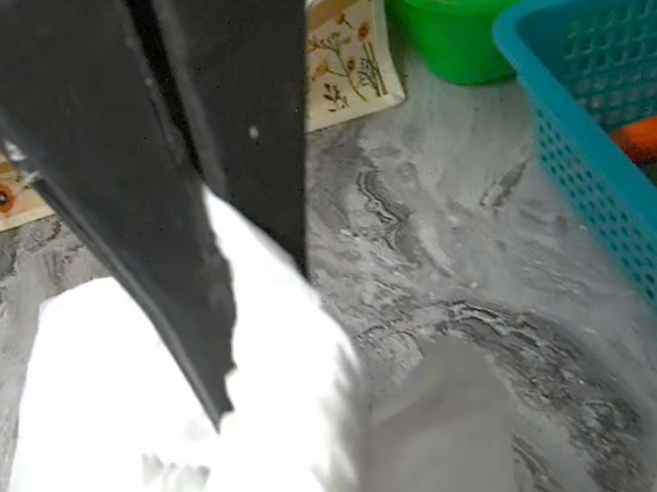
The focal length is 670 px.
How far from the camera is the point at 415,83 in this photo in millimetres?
596

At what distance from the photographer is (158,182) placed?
0.259ft

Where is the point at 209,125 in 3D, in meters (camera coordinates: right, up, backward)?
(-0.015, 0.014, -0.080)

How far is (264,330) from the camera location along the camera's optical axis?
8.5cm

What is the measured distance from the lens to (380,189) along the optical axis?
0.525 meters

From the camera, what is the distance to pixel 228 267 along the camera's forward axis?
0.086 m

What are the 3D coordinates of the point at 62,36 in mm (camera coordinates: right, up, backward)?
(-30, 22, -69)

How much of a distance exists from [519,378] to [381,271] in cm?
9.7

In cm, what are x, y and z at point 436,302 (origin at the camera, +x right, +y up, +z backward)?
(5.8, -3.1, -46.5)

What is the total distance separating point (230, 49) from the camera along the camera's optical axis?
0.261 feet

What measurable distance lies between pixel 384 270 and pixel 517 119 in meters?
0.166

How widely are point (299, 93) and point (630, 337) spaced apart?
405mm

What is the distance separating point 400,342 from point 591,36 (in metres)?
0.221

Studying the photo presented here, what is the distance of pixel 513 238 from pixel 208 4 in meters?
0.438

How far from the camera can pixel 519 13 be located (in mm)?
467

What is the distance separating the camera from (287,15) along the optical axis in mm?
82

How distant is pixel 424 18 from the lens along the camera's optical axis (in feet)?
1.736
